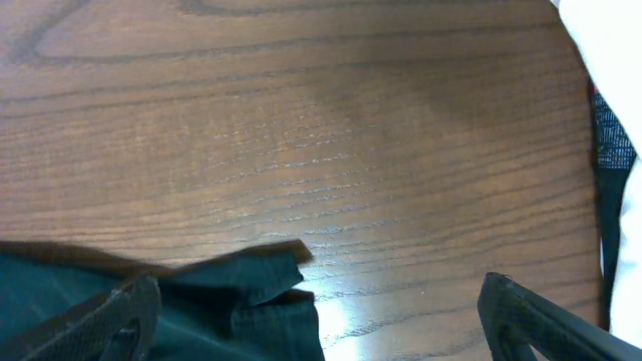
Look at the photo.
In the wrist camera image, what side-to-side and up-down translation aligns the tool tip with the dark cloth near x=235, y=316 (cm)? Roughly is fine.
Aligning the claw with the dark cloth near x=235, y=316 in the end effector's frame takes 5 centimetres left and 10 centimetres down.
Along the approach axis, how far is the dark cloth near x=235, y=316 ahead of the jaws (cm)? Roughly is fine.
In the gripper's forward direction, the gap from the tips to the dark cloth near x=235, y=316 measures 8 centimetres.
